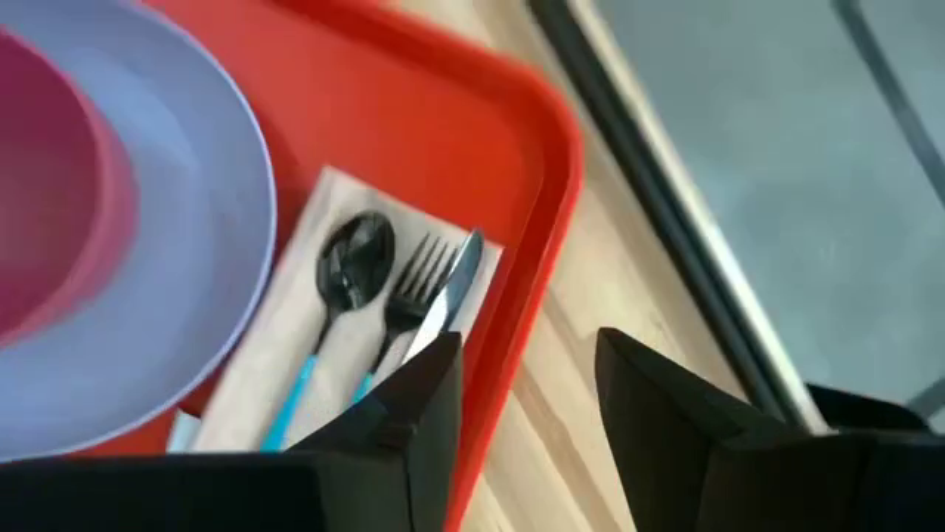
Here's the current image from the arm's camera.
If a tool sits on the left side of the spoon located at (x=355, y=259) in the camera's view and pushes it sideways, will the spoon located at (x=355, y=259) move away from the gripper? no
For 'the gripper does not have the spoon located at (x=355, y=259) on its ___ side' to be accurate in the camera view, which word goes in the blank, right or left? right
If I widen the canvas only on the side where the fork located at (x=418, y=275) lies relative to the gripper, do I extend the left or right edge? left
